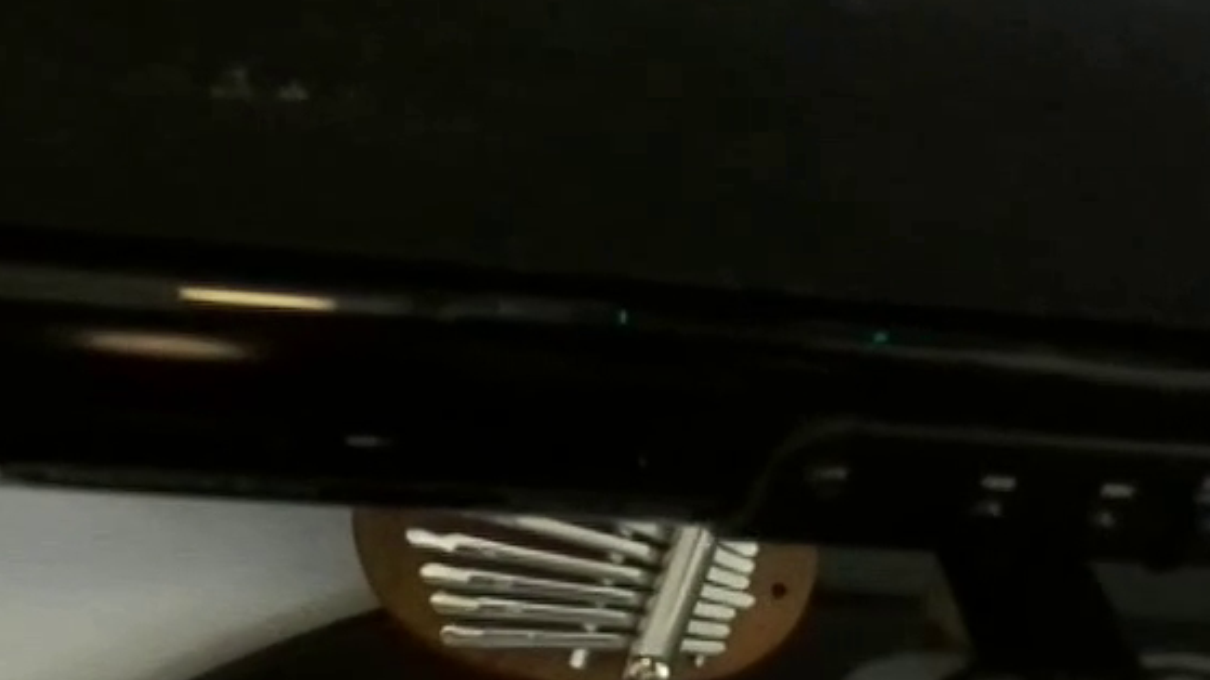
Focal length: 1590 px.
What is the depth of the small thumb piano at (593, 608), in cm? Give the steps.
Actual size ≈ 6.3 cm
Edge pixels: (374, 594), (800, 623)
Size in pixels = sqrt((800 - 374)^2 + (623 - 594)^2) = 427 px
Distance from the camera = focal length * actual size / size in pixels = 1590 * 6.3 / 427 = 23.5 cm
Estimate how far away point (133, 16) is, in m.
0.148
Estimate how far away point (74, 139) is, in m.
0.142
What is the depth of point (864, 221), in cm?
15.8
